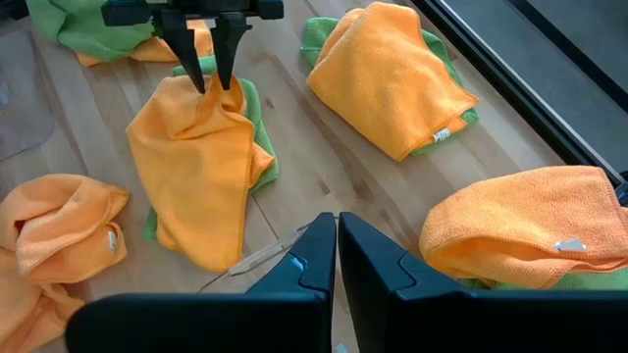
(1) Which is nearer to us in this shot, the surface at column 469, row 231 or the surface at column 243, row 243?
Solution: surface at column 469, row 231
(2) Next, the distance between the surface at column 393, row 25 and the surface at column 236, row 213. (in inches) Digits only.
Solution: 12.5
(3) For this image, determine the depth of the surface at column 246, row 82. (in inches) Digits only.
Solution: 17.7
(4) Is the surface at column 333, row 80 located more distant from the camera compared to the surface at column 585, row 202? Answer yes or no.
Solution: yes
